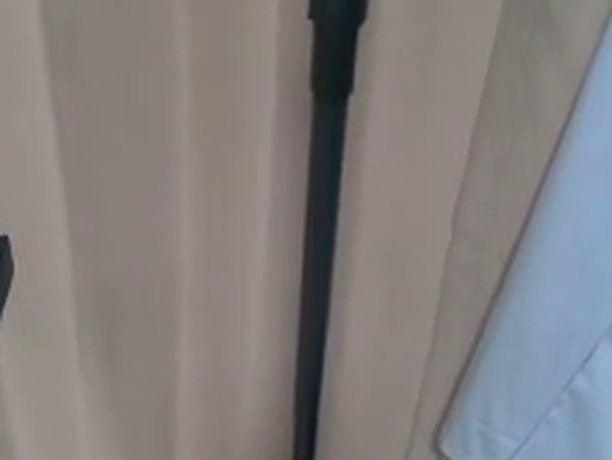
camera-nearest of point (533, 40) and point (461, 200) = point (533, 40)
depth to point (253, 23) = 696 mm
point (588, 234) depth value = 751 mm
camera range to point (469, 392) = 915 mm
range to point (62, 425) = 1011 mm
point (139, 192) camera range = 821 mm
